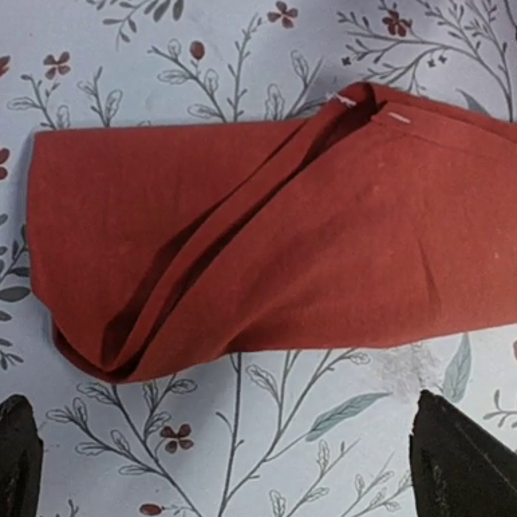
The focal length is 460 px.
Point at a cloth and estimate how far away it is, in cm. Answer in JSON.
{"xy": [354, 225], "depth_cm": 14.5}
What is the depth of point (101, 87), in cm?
16.6
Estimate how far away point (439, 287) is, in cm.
14.3
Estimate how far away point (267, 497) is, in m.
0.145
